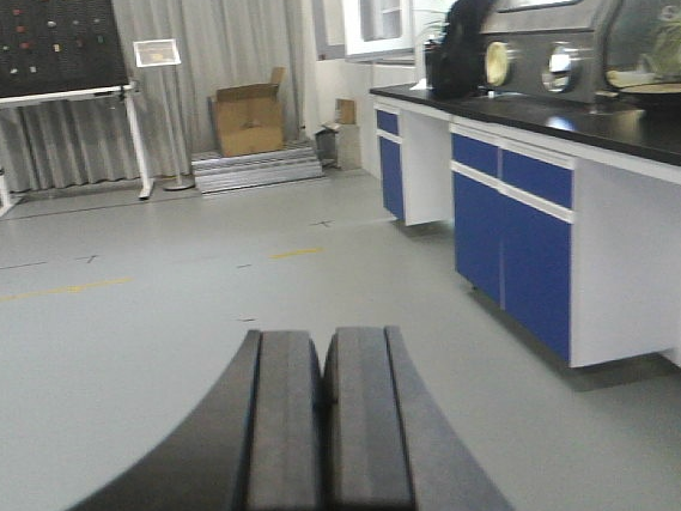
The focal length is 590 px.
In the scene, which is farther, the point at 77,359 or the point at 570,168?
the point at 77,359

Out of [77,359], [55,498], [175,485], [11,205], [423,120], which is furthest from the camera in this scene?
[11,205]

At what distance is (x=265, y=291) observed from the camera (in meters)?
2.55

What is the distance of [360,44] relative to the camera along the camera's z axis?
10.047 ft

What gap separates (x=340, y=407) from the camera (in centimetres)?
9.7

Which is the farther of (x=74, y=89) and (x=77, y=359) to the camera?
(x=74, y=89)

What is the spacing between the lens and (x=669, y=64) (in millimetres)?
1595

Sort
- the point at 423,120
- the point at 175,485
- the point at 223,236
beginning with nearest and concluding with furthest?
the point at 175,485 < the point at 423,120 < the point at 223,236

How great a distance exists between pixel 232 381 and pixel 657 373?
1.93 metres

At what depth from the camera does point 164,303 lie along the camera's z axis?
8.229 feet

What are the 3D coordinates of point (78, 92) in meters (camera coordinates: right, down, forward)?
(-1.823, -1.133, 4.007)

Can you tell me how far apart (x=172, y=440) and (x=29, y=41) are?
14.990 ft

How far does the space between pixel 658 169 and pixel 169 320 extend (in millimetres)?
1801

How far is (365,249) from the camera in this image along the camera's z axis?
2.95m

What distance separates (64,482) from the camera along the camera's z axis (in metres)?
1.51

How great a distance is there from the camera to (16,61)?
12.763 feet

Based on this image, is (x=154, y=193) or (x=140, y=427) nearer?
(x=140, y=427)

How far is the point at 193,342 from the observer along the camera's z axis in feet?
7.07

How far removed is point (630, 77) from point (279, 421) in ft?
5.90

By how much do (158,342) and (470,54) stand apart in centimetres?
159.0

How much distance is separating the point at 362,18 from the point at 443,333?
179.8cm

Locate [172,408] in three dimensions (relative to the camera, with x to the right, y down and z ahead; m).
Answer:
(-0.498, 0.454, 1.773)

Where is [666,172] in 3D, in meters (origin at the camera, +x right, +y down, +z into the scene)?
(0.639, -0.164, 1.179)
